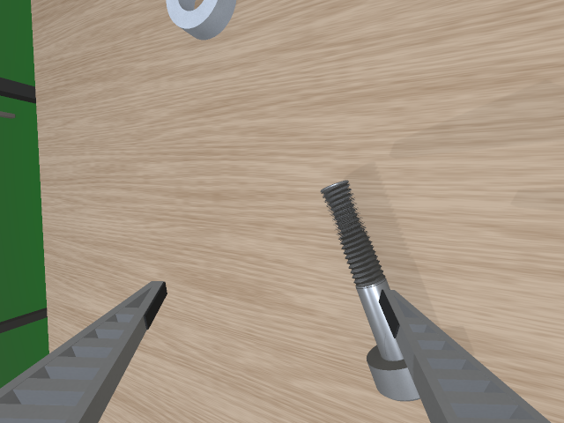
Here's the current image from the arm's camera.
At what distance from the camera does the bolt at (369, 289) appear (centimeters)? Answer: 16.6 centimeters.
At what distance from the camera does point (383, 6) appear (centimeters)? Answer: 17.8 centimeters.
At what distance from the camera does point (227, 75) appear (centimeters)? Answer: 23.3 centimeters.
